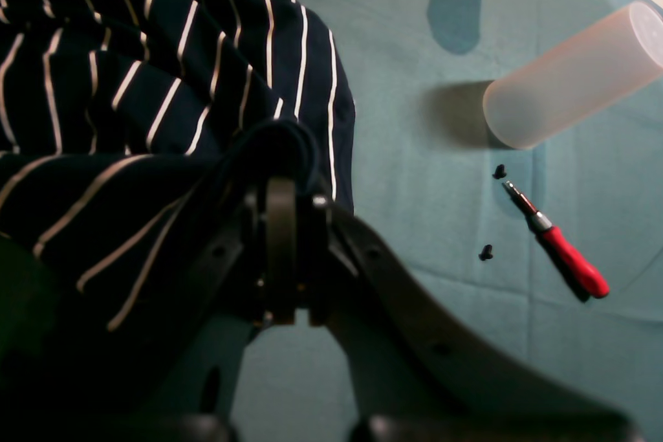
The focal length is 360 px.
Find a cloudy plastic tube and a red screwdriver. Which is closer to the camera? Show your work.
Cloudy plastic tube: pixel (576, 76), depth ≈ 29.8 cm
Red screwdriver: pixel (566, 254), depth ≈ 35.8 cm
Compare the depths: 29.8 < 35.8
Answer: cloudy plastic tube
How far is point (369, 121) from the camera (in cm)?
33.1
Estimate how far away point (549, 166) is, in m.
0.389
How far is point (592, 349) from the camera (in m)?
0.356
